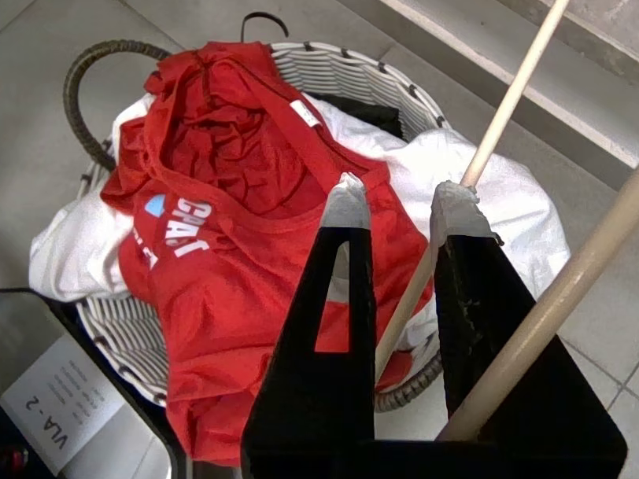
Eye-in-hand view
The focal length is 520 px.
Input: In the real world, how wide is the paper label at pixel <62, 399>? (in m)
Output: 0.095m.
Input: Need to know the nearer one: the red garment or the laundry basket.
Output: The red garment.
Input: Work out how far the paper label at pixel <62, 399> is from the camera's viewpoint. (in m)
Output: 0.511m.
